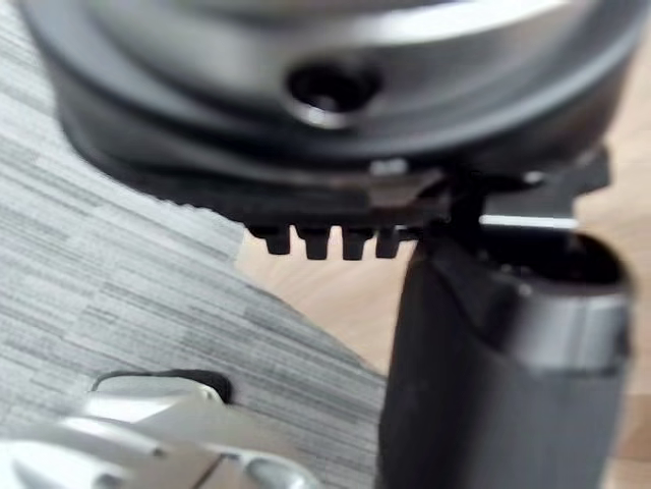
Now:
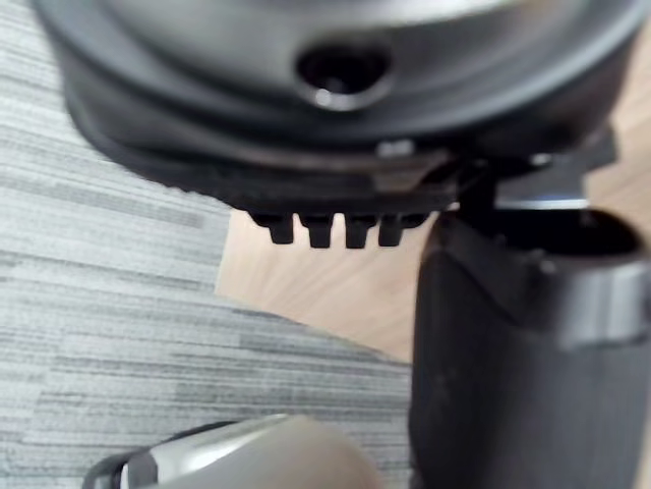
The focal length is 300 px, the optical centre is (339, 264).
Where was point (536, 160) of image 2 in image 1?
moved
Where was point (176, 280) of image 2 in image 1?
[210, 249]
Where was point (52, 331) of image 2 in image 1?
[109, 262]
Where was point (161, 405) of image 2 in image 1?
[169, 343]
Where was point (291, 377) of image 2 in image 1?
[278, 355]
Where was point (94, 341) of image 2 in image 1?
[136, 279]
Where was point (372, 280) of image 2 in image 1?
[349, 286]
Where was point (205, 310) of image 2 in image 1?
[225, 279]
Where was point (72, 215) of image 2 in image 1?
hidden
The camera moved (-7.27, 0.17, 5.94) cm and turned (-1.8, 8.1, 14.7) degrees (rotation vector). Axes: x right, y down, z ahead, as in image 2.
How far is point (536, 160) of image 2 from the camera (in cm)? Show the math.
In image 1: it moved, so can't triangulate
Depth: about 4.5 cm
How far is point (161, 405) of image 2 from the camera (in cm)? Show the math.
In image 1: (169, 343)
Lens distortion: small
Corrected for the turn = (169, 343) rotated by (1.8, -8.1, -14.7) degrees = (138, 389)
Parallax in x = 138 - 161 = -23 px
Pixels from centre = 138 - 339 = -201 px
Depth = (focal length * move right - pixels from centre * move ahead) / parallax = (300 * (-7.27) - (-201) * 5.94) / (-23) = (-2181 - (-1193.94)) / (-23) = -987.06 / (-23) = 42.9 cm
